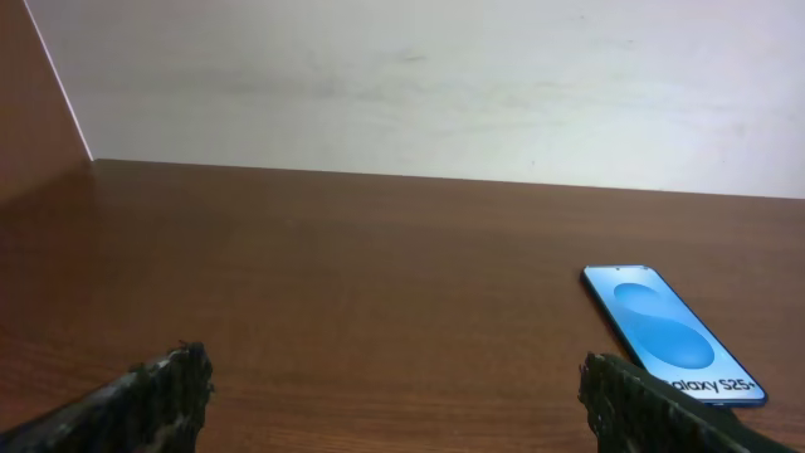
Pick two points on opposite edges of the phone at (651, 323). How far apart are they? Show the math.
Physical size ≈ 15.8 cm
Edges: (599, 266), (725, 404)
Size in the image = √((725 - 599)² + (404 - 266)²) = 187 px
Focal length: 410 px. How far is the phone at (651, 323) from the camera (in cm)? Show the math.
Depth = focal length · physical size / size in the image = 410 · 15.8 / 187 = 34.6 cm
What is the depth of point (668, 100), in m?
0.540
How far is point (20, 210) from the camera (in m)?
0.512
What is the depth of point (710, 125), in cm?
55.2
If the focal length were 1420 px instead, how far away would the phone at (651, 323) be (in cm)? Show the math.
Depth = focal length · physical size / size in the image = 1420 · 15.8 / 187 = 120.0 cm
